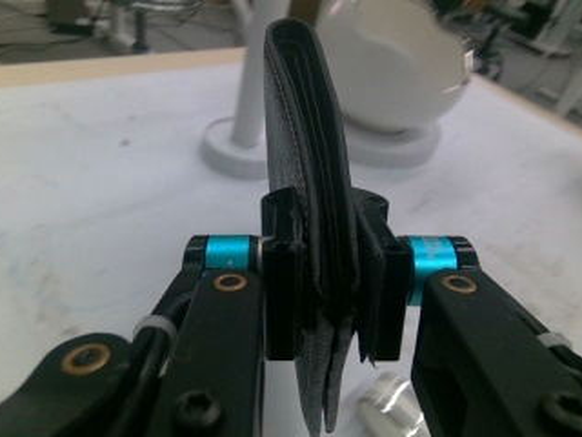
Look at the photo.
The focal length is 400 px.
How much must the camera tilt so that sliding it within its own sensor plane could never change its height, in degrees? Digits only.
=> 50
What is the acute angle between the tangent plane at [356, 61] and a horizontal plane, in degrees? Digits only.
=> 82
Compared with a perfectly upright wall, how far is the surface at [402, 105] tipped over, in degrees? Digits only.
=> 18
